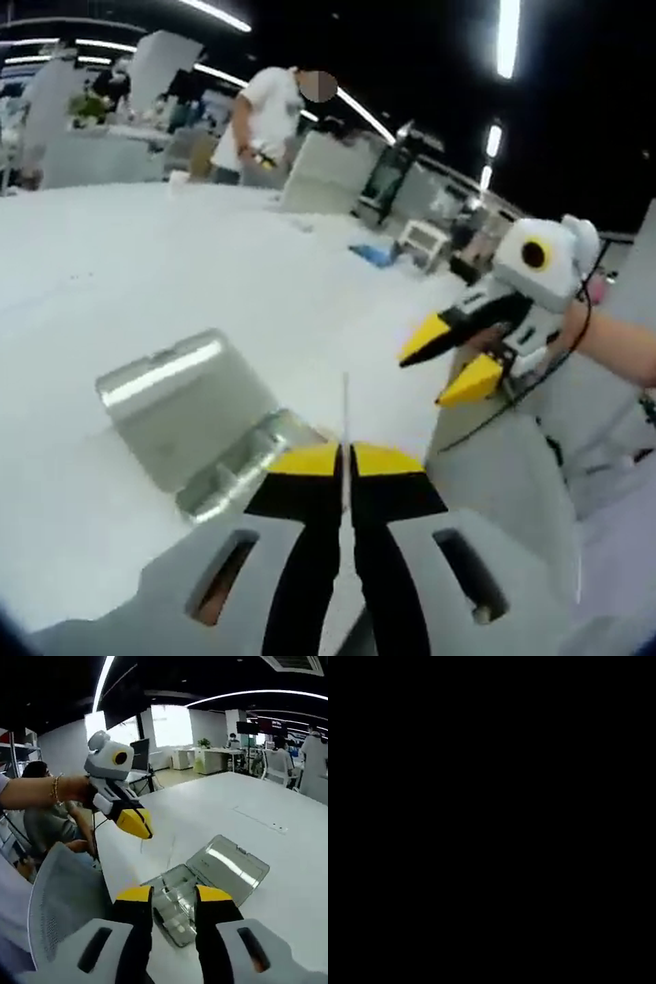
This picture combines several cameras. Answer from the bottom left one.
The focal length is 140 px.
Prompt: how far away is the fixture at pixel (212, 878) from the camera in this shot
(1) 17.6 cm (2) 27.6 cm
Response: 2

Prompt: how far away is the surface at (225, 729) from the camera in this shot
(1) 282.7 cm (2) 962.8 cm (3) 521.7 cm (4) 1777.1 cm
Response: 3

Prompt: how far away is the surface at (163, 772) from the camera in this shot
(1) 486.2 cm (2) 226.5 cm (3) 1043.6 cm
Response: 1

